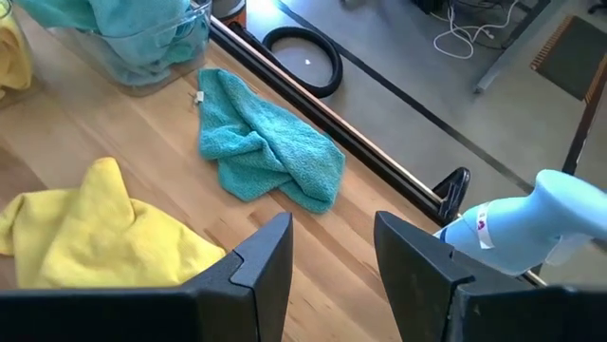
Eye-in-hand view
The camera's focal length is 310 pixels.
Prompt: What's your best estimate of how long the loose teal towel at pixel (x=270, y=151) is? A rough figure will do. Say it as you would aloud.
Response: two hundred thirty-five millimetres

Prompt: Determine whether the loose teal towel at pixel (x=270, y=151) or the yellow towel at pixel (x=104, y=233) is closer to the camera.
Response: the yellow towel

